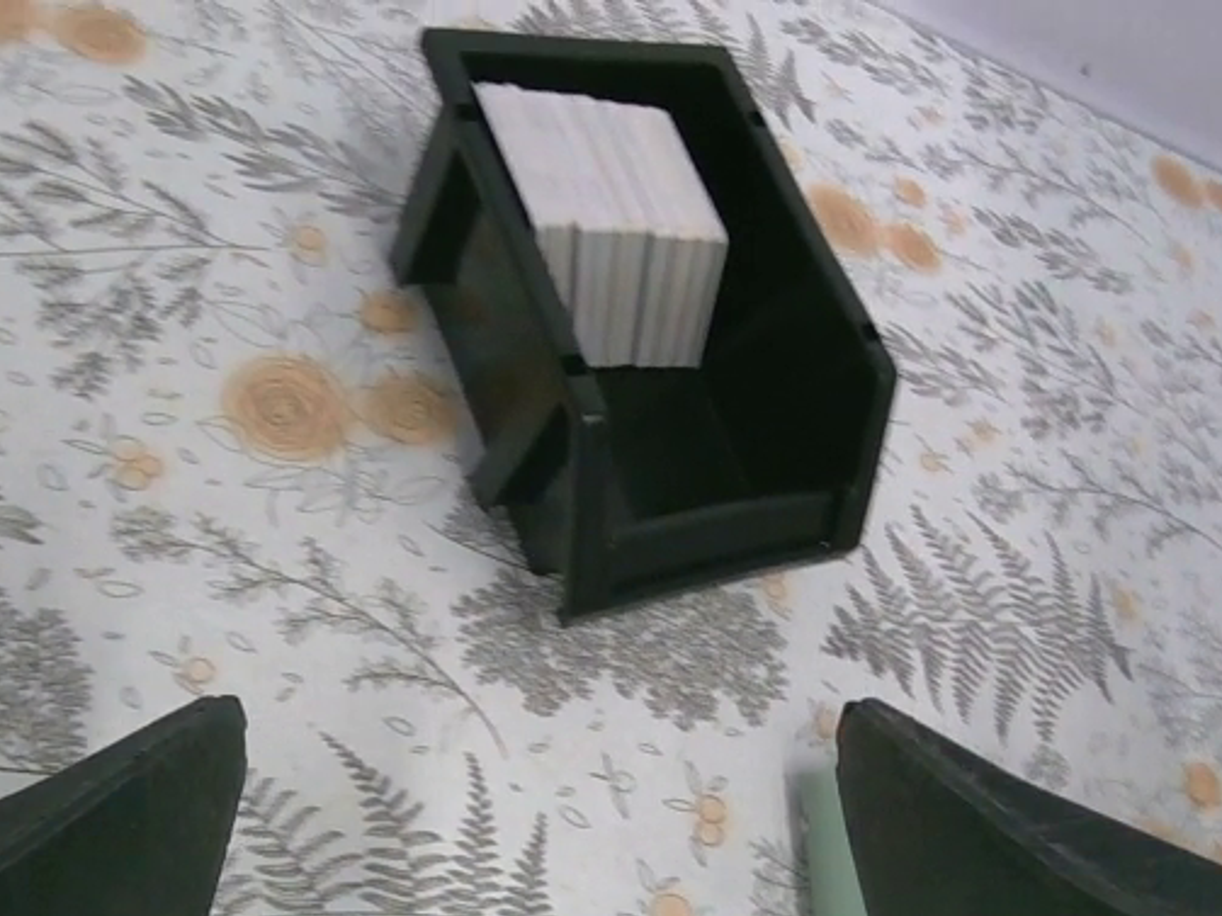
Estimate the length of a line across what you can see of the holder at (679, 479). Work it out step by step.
Real span ≈ 12.6 cm
Opposite edges: (452, 357), (816, 227)
Span in pixels = sqrt((816 - 452)^2 + (357 - 227)^2) = 387 px
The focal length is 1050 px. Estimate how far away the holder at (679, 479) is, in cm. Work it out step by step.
Depth = focal length * real span / span in pixels = 1050 * 12.6 / 387 = 34.2 cm
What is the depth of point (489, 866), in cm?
30.0
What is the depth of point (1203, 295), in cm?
58.5
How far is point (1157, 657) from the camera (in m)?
0.446
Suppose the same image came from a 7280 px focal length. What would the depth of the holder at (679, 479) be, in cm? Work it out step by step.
Depth = focal length * real span / span in pixels = 7280 * 12.6 / 387 = 237.0 cm
